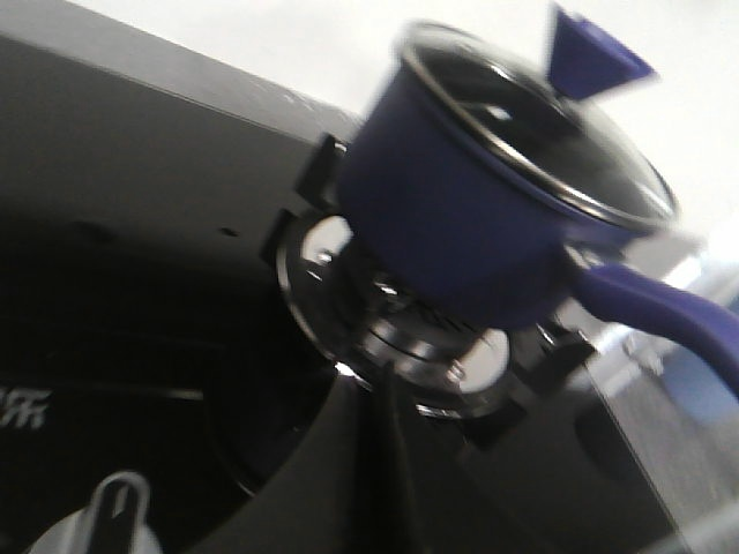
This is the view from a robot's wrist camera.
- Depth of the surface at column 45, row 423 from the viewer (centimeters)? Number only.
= 22.8
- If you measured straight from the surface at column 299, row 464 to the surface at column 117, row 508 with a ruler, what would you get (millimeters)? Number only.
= 131
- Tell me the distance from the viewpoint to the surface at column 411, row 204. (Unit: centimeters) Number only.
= 26.4
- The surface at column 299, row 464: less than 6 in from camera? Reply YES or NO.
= YES
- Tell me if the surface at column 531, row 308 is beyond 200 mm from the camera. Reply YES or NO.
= YES
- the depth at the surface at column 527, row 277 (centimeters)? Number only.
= 26.0
